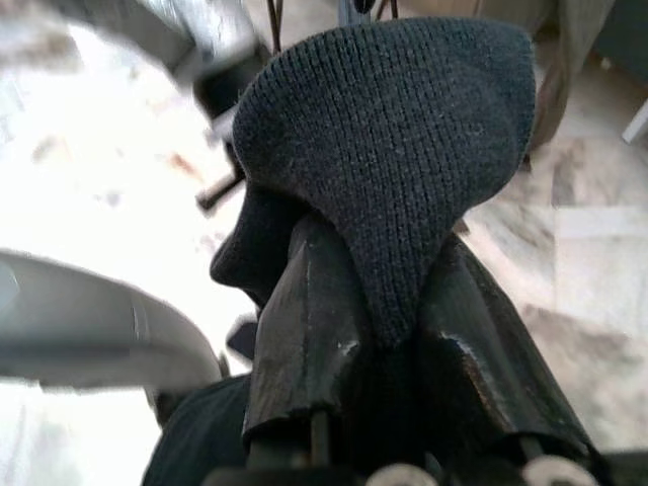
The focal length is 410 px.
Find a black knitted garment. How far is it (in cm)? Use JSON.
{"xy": [386, 127], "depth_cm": 6.3}
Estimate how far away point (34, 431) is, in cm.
79.5
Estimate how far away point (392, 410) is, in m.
0.06
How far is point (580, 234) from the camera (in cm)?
100.2
